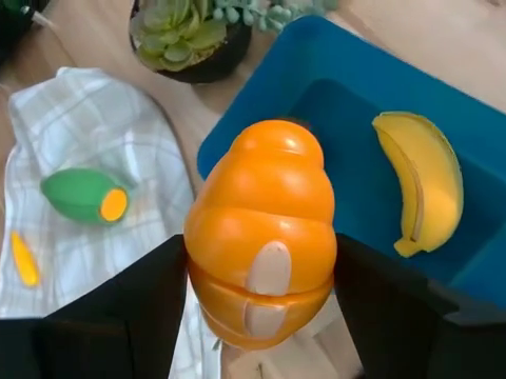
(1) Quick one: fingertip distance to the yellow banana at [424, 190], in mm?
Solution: 144 millimetres
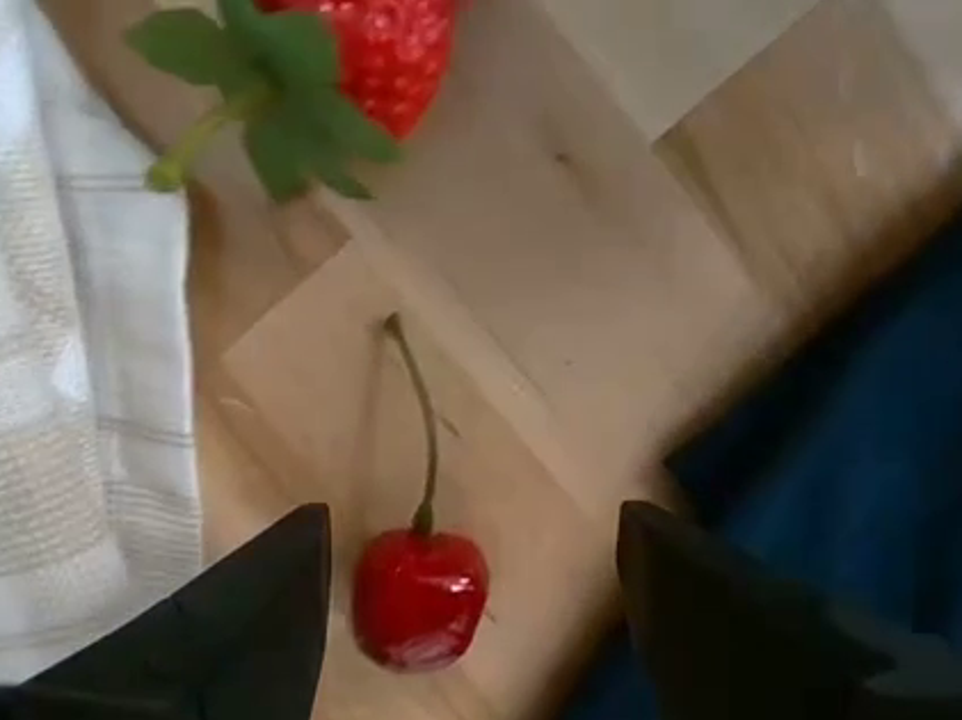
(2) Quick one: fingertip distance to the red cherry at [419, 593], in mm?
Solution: 14 millimetres
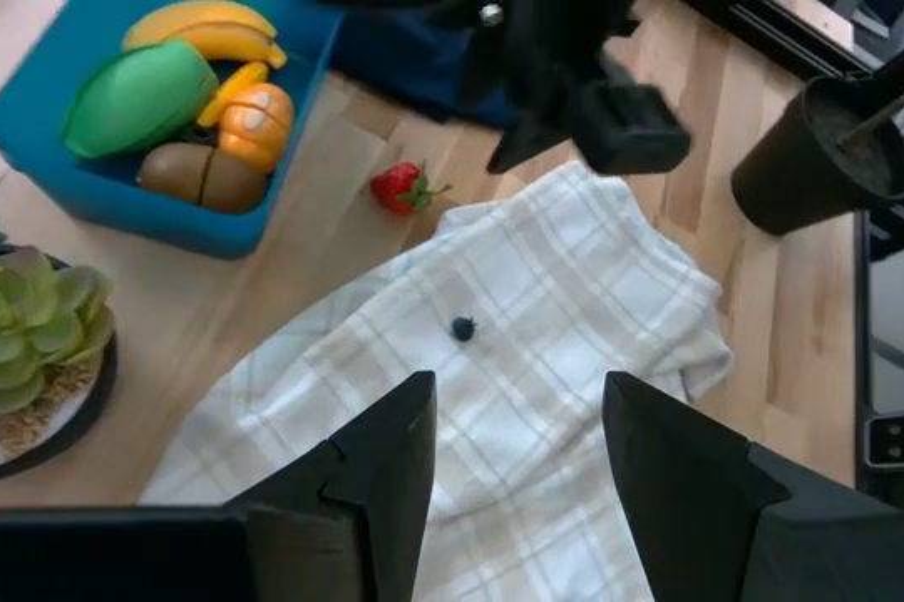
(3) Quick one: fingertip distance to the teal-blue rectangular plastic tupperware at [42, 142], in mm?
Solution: 303 millimetres
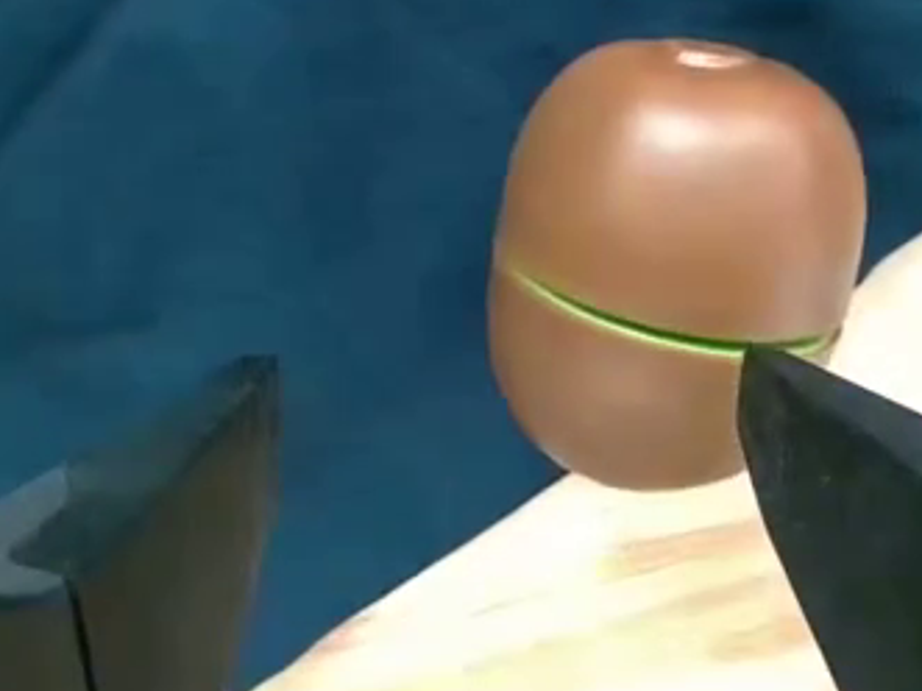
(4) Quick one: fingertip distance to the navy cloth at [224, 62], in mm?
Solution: 77 millimetres
